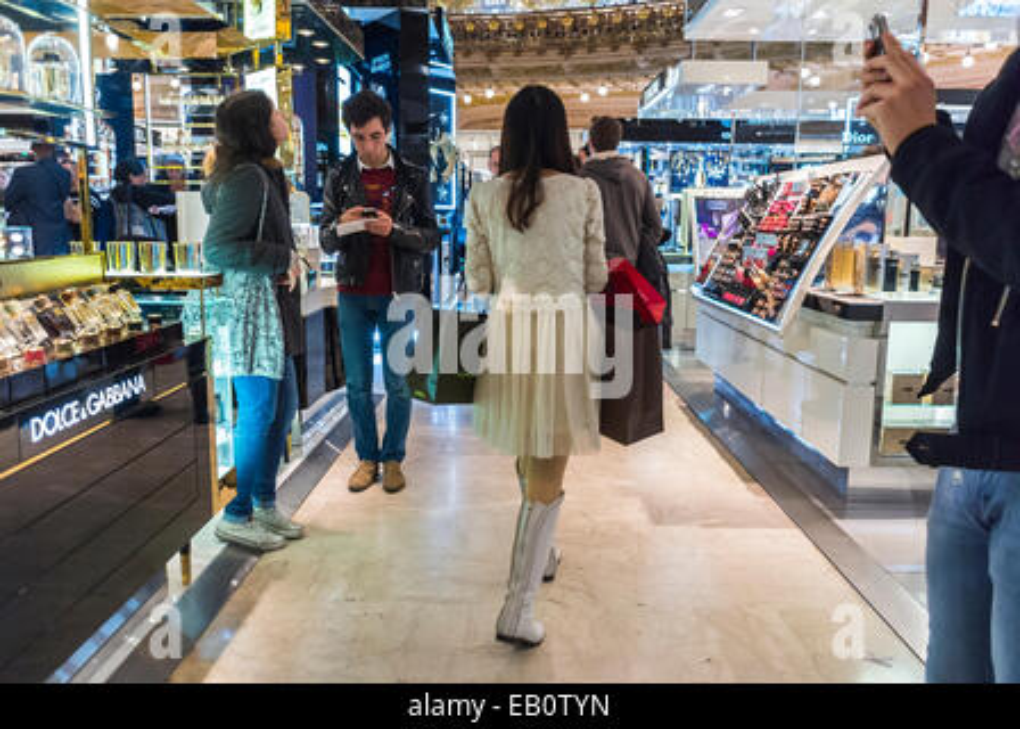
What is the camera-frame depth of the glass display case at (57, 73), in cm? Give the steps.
Opposite edges: (55, 34), (55, 101)
Actual size parallel to the image plane ≈ 20.9 cm
Apparent size = 101 − 34 = 67 px
Focal length ≈ 810 px
Distance = focal length × actual size / apparent size = 810 × 20.9 / 67 = 252.7 cm
